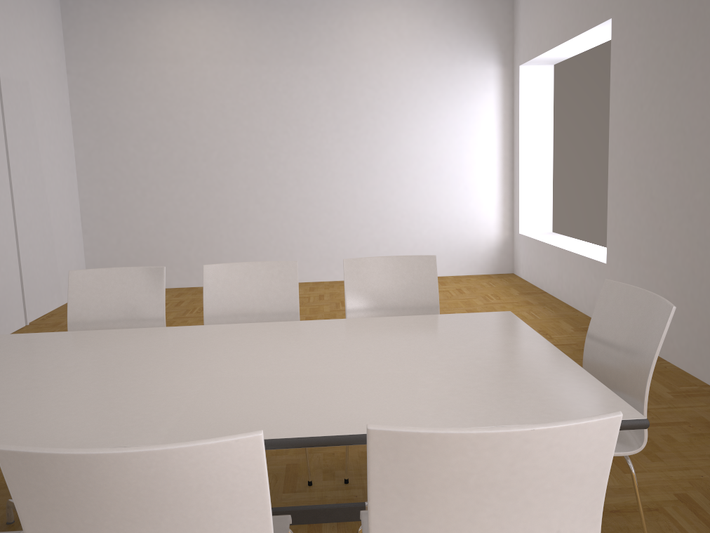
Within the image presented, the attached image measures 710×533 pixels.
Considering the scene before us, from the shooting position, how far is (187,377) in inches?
81.0

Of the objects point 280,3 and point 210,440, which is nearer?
point 210,440

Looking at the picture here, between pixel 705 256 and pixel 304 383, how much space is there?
9.61 feet

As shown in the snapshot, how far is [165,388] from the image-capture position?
1.96 m

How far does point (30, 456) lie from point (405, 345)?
56.9 inches

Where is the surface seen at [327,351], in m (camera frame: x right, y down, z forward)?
(-0.10, 0.31, 2.29)

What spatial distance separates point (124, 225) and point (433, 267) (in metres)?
5.30

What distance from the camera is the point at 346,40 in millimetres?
7167

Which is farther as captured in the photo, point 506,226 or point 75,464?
point 506,226

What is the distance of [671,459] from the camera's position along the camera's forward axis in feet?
9.47

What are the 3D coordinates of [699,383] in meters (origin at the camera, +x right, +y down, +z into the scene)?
(2.11, 0.71, 3.83)

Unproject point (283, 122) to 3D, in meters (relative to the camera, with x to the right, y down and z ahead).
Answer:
(-0.85, -1.69, 7.29)

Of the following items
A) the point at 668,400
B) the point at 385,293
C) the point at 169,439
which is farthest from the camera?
the point at 668,400

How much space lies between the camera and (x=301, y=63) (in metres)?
7.19

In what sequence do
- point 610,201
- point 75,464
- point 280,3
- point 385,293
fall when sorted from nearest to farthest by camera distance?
point 75,464 → point 385,293 → point 610,201 → point 280,3

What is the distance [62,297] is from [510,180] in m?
5.30

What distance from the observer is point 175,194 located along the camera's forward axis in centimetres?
736

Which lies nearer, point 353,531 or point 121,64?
point 353,531

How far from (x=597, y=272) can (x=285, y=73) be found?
414 cm

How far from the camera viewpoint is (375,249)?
758cm

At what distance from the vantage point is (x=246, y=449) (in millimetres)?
1126

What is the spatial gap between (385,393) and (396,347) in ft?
1.51

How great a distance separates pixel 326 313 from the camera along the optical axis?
19.5 ft
